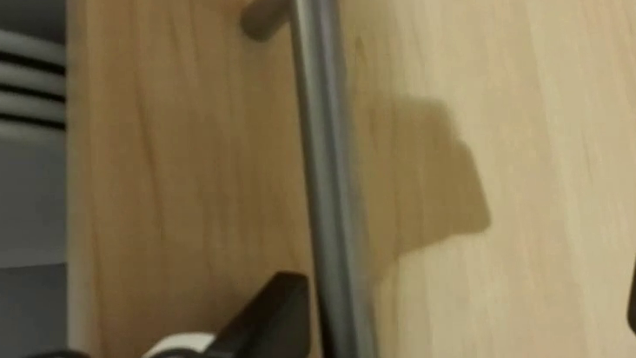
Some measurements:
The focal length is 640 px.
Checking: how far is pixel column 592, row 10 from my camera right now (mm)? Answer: 282 mm or so.
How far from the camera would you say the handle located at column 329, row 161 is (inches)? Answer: The depth is 5.3 in.
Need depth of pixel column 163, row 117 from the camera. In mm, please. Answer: It's about 155 mm away.
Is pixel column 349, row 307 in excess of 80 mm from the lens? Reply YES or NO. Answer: YES
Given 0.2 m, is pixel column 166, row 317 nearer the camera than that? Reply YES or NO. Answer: YES
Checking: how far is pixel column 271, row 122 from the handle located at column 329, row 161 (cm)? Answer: Approximately 4.1 cm.
